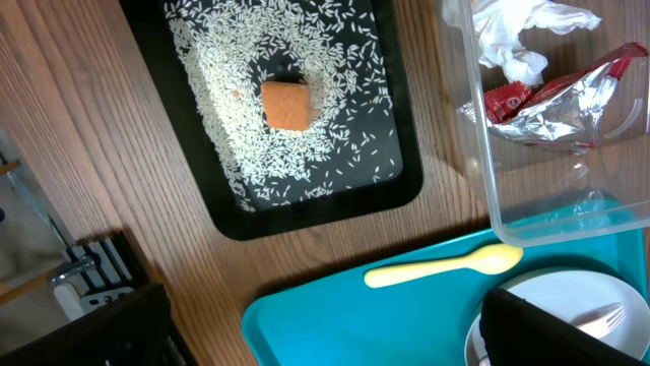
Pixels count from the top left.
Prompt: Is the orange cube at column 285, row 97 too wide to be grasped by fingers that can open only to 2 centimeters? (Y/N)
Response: Y

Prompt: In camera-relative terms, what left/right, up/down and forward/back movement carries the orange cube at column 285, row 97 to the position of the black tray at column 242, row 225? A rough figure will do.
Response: 5 centimeters to the left, then 11 centimeters down, then 5 centimeters forward

